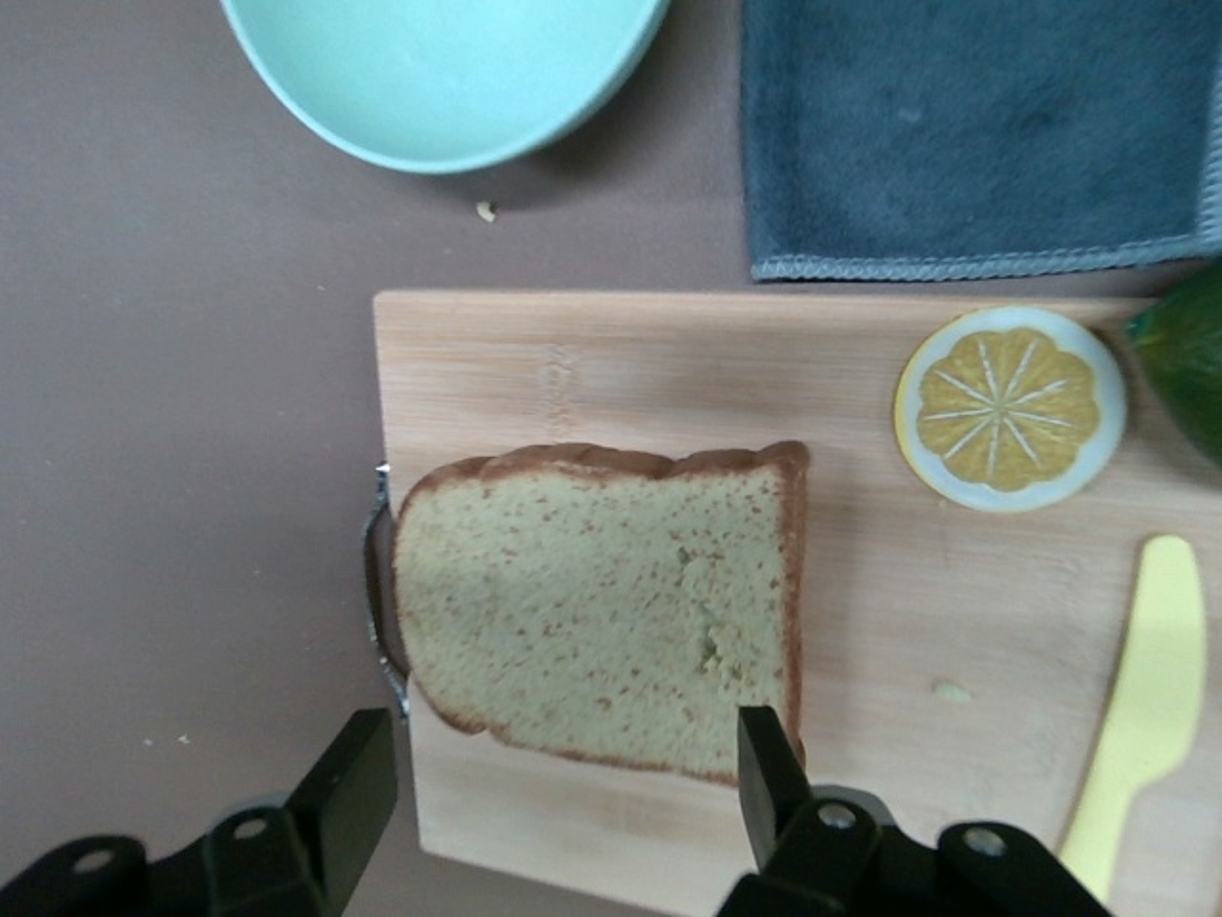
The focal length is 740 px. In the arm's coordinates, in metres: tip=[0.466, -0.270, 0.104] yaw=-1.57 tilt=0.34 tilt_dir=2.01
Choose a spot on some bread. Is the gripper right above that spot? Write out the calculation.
Bread: at (596, 600)
Spot straight below the gripper: (652, 589)
Error right in the image ≈ -0.019 m
Error up in the image ≈ -0.006 m
Image right, in the arm's axes = (cos(yaw), sin(yaw)) = (cos(-1.57), sin(-1.57)) = (0.001, -1.000)
Image up, in the arm's axes = (-sin(yaw), cos(yaw)) = (1.000, 0.001)
Move = error right · image right + error up · image up = -0.019 · (0.001, -1.000) + (-0.006) · (1.000, 0.001) = (-0.006, 0.019) m
Target = tip + move = (0.466, -0.270) + (-0.006, 0.019) = (0.460, -0.251) m
Length of the move = √((-0.006)² + 0.019²) = 0.01992 m
Lined up (within 0.02 m)? 0.01992 < 0.02, so yes
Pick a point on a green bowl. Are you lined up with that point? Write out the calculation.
Green bowl: at (434, 86)
Spot straight below the gripper: (652, 589)
Error right in the image ≈ -0.073 m
Error up in the image ≈ 0.154 m
Image right, in the arm's axes = (cos(yaw), sin(yaw)) = (cos(-1.57), sin(-1.57)) = (0.001, -1.000)
Image up, in the arm's axes = (-sin(yaw), cos(yaw)) = (1.000, 0.001)
Move = error right · image right + error up · image up = -0.073 · (0.001, -1.000) + 0.154 · (1.000, 0.001) = (0.154, 0.073) m
Target = tip + move = (0.466, -0.270) + (0.154, 0.073) = (0.620, -0.197) m
Length of the move = √(0.154² + 0.073²) = 0.170 m
Lined up (within 0.02 m)? 0.170 ≥ 0.02, so no
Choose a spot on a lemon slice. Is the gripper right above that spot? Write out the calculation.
Lemon slice: at (1012, 411)
Spot straight below the gripper: (652, 589)
Error right in the image ≈ 0.100 m
Error up in the image ≈ 0.060 m
Image right, in the arm's axes = (cos(yaw), sin(yaw)) = (cos(-1.57), sin(-1.57)) = (0.001, -1.000)
Image up, in the arm's axes = (-sin(yaw), cos(yaw)) = (1.000, 0.001)
Move = error right · image right + error up · image up = 0.100 · (0.001, -1.000) + 0.060 · (1.000, 0.001) = (0.060, -0.100) m
Target = tip + move = (0.466, -0.270) + (0.060, -0.100) = (0.526, -0.370) m
Length of the move = √(0.060² + (-0.100)²) = 0.117 m
Lined up (within 0.02 m)? 0.117 ≥ 0.02, so no
